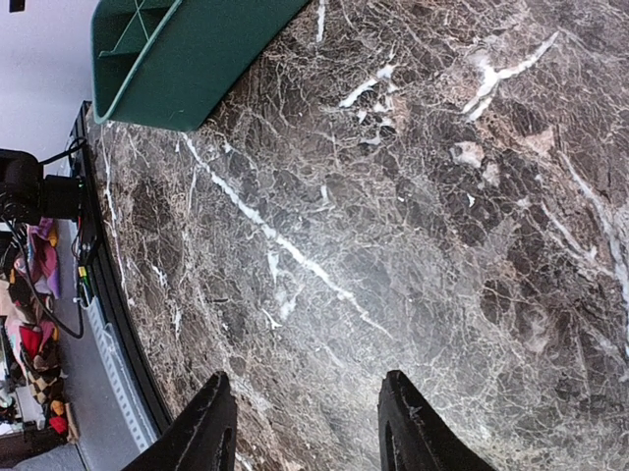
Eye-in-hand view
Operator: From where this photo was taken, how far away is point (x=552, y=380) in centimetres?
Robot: Around 11.5 cm
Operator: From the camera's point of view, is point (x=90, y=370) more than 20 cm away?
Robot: Yes
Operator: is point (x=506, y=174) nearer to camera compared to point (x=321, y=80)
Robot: Yes
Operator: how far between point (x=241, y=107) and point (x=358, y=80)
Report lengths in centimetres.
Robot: Around 9.7 cm
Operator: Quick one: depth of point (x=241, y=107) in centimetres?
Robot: Around 23.7 cm
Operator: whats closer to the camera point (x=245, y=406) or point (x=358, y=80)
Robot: Point (x=358, y=80)
